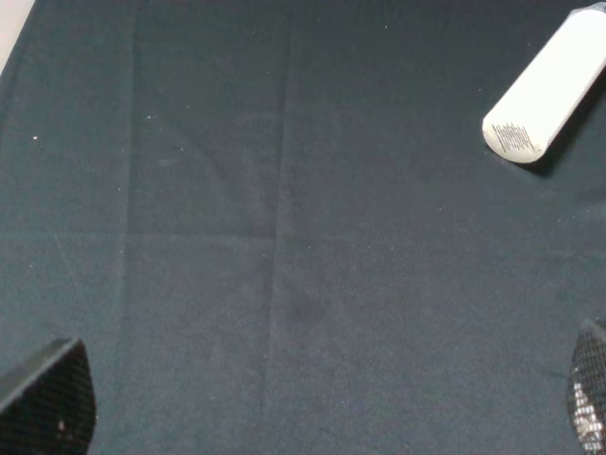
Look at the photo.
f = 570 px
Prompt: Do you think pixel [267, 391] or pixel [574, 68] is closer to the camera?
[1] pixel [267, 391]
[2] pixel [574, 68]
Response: 1

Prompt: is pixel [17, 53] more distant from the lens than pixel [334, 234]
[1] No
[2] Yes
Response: 2

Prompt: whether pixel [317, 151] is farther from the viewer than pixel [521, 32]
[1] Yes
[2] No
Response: 2

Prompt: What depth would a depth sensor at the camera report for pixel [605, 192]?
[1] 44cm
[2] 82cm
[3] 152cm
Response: 1

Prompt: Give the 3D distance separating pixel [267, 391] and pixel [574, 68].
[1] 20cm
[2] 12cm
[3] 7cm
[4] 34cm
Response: 4

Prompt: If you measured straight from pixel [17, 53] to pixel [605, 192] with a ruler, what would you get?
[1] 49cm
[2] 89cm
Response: 1

